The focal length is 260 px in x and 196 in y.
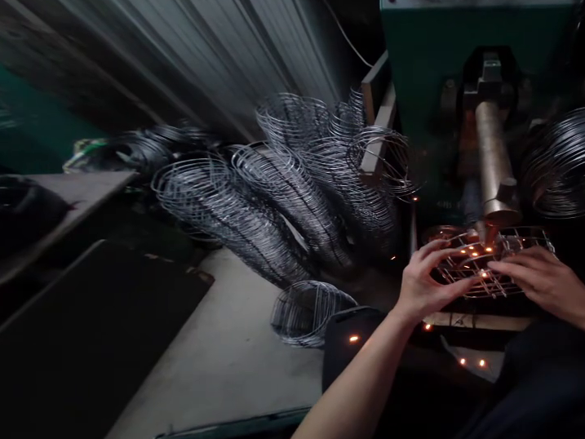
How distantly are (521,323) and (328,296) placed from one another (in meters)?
0.57

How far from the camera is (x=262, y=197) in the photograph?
2.651 feet

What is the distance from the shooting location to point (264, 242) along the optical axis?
88.4 centimetres

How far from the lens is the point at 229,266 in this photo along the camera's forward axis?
1.46 m

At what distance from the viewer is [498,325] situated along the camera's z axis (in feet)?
1.95

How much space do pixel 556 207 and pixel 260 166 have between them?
2.454 ft

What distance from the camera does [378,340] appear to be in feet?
1.04

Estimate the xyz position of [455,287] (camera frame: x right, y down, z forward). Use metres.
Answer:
(0.195, 0.123, 0.291)

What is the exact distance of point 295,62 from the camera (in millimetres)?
1149

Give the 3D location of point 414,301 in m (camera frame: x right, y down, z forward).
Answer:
(0.144, 0.146, 0.313)

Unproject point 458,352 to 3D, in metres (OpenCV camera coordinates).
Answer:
(0.469, 0.565, 0.681)

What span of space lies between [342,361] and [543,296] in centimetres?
30.6

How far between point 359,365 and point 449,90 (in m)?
0.56

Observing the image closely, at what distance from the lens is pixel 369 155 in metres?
0.42

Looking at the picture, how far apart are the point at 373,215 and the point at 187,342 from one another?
3.385ft

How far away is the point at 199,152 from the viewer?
1584 millimetres

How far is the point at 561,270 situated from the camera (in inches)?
7.48
